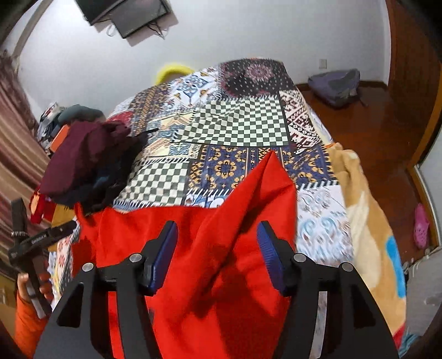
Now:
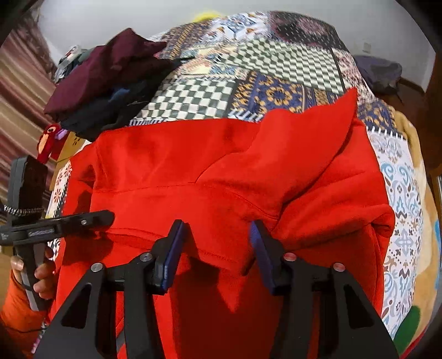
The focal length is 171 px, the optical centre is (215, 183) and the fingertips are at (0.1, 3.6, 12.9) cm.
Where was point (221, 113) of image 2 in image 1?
[181, 194]
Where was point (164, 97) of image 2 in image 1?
[136, 181]
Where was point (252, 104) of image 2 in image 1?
[204, 182]
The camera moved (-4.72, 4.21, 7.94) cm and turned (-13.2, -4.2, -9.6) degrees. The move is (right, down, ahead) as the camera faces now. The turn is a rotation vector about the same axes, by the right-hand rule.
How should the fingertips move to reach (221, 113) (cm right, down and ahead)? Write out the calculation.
Same point in image 1: (181, 194)
Lens distortion: too large to triangulate
Estimated depth ≈ 24.2 cm
Right of the camera ≈ 0.9 cm
Down from the camera ≈ -10.6 cm
Offset = (right, down, depth) - fingertips = (0.9, -10.6, 24.2) - (0.1, 3.6, 12.9) = (0.8, -14.2, 11.3) cm
Between the fingers? no
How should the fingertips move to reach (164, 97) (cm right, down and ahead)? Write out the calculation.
Same point in image 1: (136, 181)
Lens distortion: too large to triangulate
Estimated depth ≈ 27.3 cm
Right of the camera ≈ -9.4 cm
Down from the camera ≈ -15.8 cm
Offset = (right, down, depth) - fingertips = (-9.4, -15.8, 27.3) - (0.1, 3.6, 12.9) = (-9.5, -19.4, 14.4) cm
Between the fingers? no
